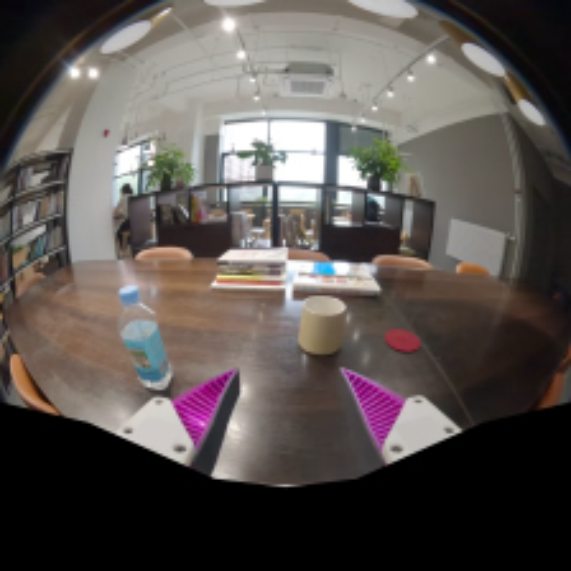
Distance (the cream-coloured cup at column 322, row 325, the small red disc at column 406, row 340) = 0.223 meters
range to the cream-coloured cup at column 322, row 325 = 0.385 meters
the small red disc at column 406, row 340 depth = 0.441 meters
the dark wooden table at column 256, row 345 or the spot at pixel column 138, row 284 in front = the dark wooden table at column 256, row 345
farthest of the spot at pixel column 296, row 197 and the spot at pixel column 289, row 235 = the spot at pixel column 296, row 197
